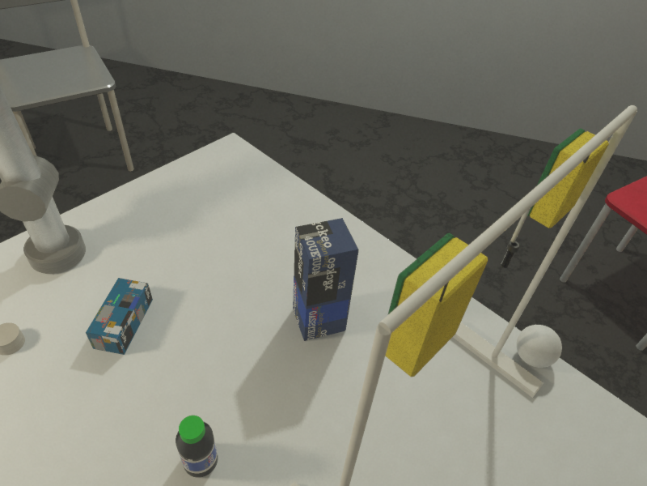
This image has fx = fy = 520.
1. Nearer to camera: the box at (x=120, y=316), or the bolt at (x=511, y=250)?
The bolt.
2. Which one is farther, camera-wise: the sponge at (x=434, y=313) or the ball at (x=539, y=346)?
The ball.
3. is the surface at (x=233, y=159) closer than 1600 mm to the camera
Yes.
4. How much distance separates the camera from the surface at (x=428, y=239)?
Approximately 2323 mm.
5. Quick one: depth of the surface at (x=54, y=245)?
Approximately 879 mm.
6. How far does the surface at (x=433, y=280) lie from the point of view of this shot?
Approximately 330 mm.
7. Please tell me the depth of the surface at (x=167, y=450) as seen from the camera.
Approximately 702 mm.
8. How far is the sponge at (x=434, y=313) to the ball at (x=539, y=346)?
Approximately 491 mm.
